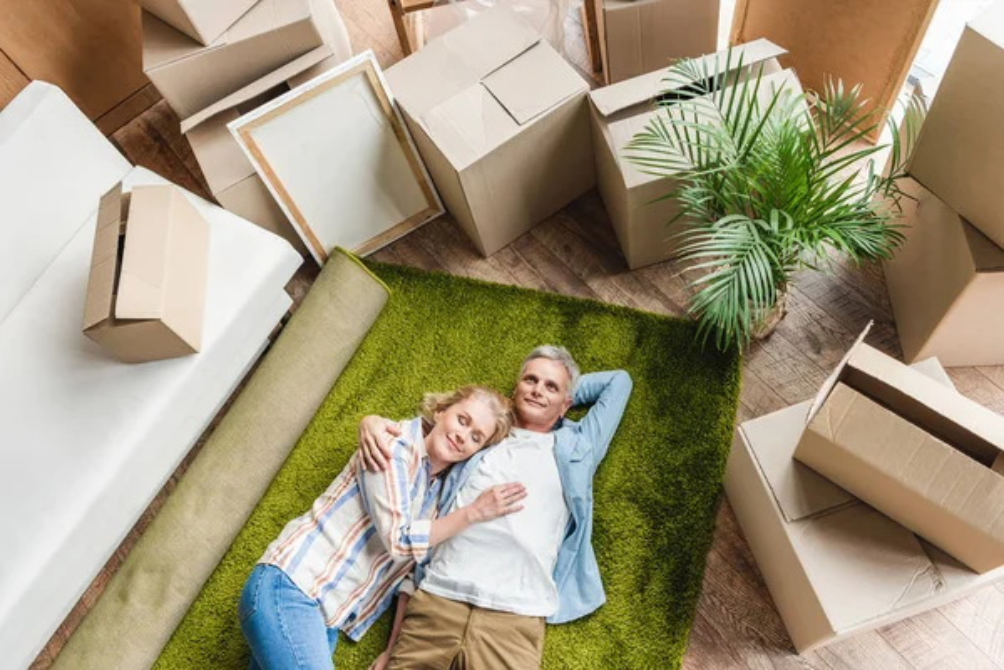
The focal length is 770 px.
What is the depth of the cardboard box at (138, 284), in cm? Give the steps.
Edge pixels: (145, 185), (145, 362)
Physical span ≈ 38.8 cm
Span in the image = 362 - 185 = 177 px
Depth = focal length * physical span / span in the image = 770 * 38.8 / 177 = 168.8 cm
